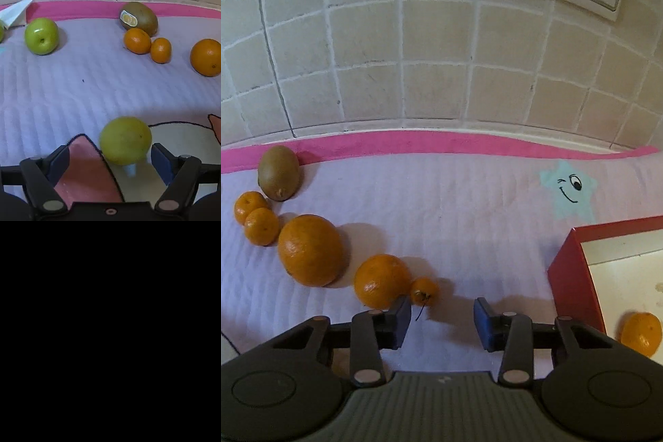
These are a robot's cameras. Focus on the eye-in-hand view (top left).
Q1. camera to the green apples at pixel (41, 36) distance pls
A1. 0.222 metres

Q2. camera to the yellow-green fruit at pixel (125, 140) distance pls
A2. 0.159 metres

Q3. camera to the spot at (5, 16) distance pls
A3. 0.236 metres

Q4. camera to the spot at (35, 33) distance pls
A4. 0.219 metres

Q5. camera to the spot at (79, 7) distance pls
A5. 0.287 metres

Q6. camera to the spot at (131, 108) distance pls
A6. 0.219 metres

